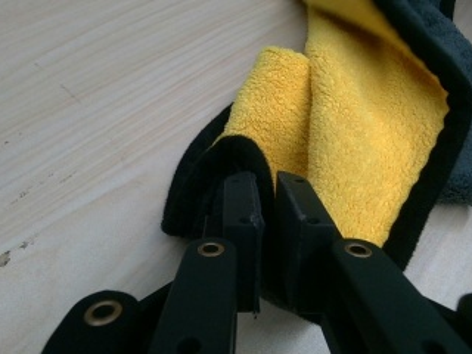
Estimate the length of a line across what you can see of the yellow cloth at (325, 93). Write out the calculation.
Actual size ≈ 9.2 cm
Edge pixels: (268, 48), (421, 169)
Apparent size = √((421 - 268)² + (169 - 48)²) = 195 px
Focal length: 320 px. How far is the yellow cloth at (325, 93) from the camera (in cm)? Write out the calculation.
Distance = focal length × actual size / apparent size = 320 × 9.2 / 195 = 15.1 cm
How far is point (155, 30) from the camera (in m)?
0.22
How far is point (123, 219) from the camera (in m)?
0.14
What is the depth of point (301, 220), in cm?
7.5
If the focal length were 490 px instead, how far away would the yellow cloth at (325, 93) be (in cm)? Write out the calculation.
Distance = focal length × actual size / apparent size = 490 × 9.2 / 195 = 23.1 cm
